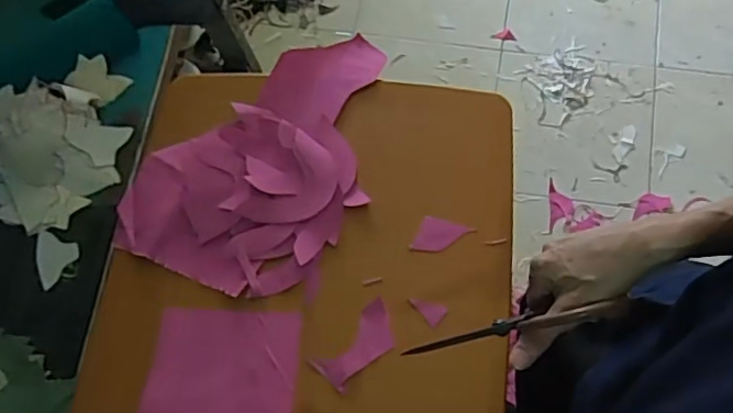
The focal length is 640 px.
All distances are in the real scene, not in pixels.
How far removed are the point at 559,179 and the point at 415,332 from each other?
89.0cm

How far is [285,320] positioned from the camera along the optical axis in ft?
2.454

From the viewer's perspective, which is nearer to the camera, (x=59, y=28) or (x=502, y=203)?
(x=502, y=203)

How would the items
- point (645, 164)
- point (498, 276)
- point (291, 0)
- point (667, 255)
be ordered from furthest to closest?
1. point (291, 0)
2. point (645, 164)
3. point (498, 276)
4. point (667, 255)

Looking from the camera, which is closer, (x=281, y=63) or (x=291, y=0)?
(x=281, y=63)

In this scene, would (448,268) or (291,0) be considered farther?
(291,0)

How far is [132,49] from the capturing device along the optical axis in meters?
1.064

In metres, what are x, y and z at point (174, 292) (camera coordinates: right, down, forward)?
(-0.221, 0.102, 0.777)

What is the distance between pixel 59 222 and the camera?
934mm

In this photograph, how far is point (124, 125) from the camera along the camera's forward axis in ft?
3.248

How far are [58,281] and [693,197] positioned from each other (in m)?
1.286

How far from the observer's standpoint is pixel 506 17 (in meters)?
1.639

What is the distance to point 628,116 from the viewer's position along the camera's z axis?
1.513m

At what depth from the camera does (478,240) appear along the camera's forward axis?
751mm

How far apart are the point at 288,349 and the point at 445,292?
0.191 meters

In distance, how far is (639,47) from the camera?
1563mm

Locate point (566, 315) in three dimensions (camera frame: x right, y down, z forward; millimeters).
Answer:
(152, 83, 468)

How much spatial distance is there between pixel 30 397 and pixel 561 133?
1198mm

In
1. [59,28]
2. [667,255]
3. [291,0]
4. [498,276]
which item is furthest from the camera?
[291,0]

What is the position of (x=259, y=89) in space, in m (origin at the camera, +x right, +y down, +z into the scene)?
(-0.139, -0.156, 0.894)

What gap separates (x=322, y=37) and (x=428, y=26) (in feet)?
0.909

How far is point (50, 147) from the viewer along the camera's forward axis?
951 millimetres

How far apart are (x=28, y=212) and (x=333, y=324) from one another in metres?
0.511
